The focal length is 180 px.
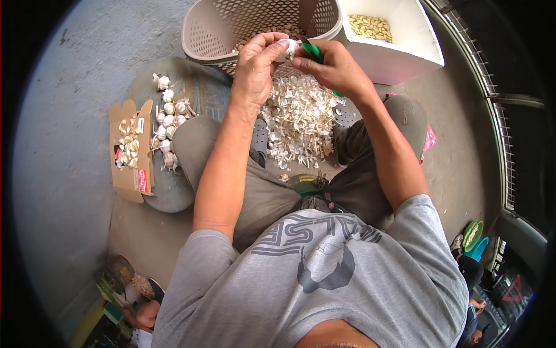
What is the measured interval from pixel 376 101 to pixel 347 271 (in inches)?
10.02

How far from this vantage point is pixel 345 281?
0.20m

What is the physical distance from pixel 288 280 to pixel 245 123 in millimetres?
243

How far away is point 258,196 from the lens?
1.281 ft

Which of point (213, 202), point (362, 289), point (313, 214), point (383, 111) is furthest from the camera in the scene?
point (313, 214)

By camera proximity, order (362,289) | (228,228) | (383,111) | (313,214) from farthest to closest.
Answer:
(313,214), (228,228), (383,111), (362,289)

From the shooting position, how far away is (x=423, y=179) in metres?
0.26

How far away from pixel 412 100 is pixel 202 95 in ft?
1.94

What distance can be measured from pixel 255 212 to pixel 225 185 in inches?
4.41

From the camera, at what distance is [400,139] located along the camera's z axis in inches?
9.85

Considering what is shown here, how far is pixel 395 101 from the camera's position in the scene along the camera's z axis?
0.985 ft

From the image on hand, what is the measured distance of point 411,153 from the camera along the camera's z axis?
0.835 ft

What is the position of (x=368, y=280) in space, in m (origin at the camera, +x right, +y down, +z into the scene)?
(0.110, 0.128, 0.187)

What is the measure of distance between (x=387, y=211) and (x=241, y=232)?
34.2 cm

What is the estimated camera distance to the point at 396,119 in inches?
12.02

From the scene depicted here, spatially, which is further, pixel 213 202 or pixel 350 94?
pixel 213 202

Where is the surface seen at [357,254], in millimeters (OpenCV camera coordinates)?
(111, 109, 238)

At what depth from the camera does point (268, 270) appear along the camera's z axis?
0.23 meters

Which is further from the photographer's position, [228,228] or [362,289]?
[228,228]

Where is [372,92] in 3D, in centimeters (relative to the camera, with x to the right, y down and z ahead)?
(13.4, -13.7, 22.2)

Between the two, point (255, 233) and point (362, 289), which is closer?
point (362, 289)

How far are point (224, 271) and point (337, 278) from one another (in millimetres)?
164

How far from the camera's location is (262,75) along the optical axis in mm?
220
